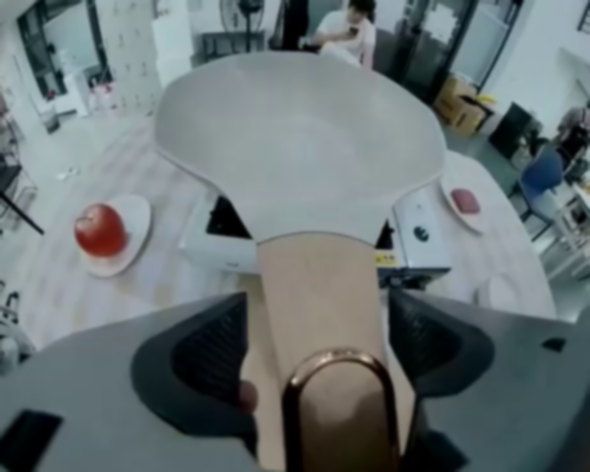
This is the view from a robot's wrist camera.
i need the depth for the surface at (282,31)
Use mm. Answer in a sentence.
In this image, the depth of the surface at (282,31) is roughly 1651 mm.
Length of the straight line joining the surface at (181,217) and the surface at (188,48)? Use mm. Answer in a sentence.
As the crow flies, the surface at (181,217) to the surface at (188,48) is 2720 mm.
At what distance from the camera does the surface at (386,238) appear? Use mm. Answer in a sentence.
The distance from the camera to the surface at (386,238) comes out to 230 mm.
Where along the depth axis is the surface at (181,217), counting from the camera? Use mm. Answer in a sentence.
The surface at (181,217) lies at roughly 323 mm from the camera.
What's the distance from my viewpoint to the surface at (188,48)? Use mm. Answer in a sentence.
The camera sees the surface at (188,48) at a depth of 1546 mm.
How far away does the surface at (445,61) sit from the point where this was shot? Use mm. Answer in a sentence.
The surface at (445,61) is at a depth of 1858 mm.
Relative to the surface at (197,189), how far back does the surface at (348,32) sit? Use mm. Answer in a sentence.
The depth gap between the surface at (197,189) and the farther surface at (348,32) is 647 mm.
